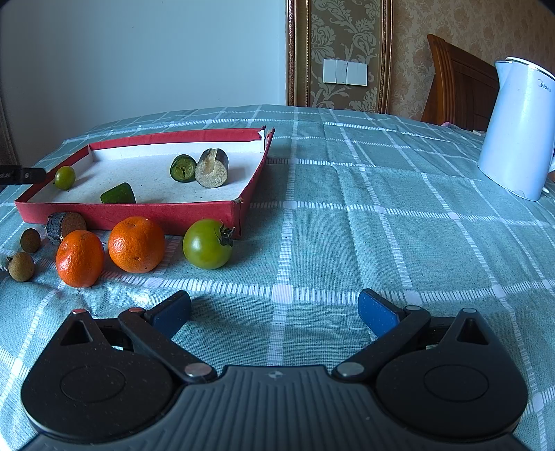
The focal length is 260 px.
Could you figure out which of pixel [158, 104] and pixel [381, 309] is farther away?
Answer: Pixel [158, 104]
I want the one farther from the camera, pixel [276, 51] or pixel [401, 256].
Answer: Pixel [276, 51]
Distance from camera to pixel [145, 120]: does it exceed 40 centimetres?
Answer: Yes
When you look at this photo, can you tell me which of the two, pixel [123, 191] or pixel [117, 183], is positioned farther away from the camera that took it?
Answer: Pixel [117, 183]
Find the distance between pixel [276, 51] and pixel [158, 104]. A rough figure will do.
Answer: 46 centimetres
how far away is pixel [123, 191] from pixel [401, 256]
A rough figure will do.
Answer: 25 centimetres
